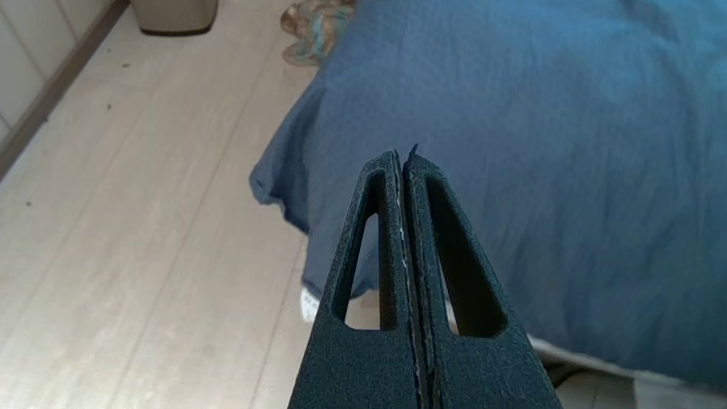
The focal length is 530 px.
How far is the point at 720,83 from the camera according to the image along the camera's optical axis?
1.207ft

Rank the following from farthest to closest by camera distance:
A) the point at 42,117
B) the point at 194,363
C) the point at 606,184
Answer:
the point at 42,117, the point at 194,363, the point at 606,184

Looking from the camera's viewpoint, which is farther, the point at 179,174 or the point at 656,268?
the point at 179,174

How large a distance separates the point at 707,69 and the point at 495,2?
157mm

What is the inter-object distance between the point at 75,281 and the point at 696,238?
2.929ft

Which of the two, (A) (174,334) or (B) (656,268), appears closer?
(B) (656,268)

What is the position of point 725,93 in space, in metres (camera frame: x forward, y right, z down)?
(0.365, 0.253, -0.078)

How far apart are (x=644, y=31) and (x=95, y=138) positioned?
958mm

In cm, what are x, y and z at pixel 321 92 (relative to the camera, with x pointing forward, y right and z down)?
(39.1, -3.2, -8.4)

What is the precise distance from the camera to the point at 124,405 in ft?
2.640

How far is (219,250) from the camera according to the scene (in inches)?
35.87

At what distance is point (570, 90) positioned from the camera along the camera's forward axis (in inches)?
14.34

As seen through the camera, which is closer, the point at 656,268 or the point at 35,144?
the point at 656,268

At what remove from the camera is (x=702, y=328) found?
39.8cm

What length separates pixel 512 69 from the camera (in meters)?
0.368

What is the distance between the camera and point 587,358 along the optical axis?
1.448 ft

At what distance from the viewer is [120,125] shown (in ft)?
3.343

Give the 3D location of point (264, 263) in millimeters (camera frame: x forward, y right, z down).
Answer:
(905, -170, 102)

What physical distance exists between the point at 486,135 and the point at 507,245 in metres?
0.084

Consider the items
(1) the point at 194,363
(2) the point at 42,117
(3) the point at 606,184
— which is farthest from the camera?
(2) the point at 42,117

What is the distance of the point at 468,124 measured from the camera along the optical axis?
364mm

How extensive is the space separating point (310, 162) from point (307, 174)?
2.0 centimetres

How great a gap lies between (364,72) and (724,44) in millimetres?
266
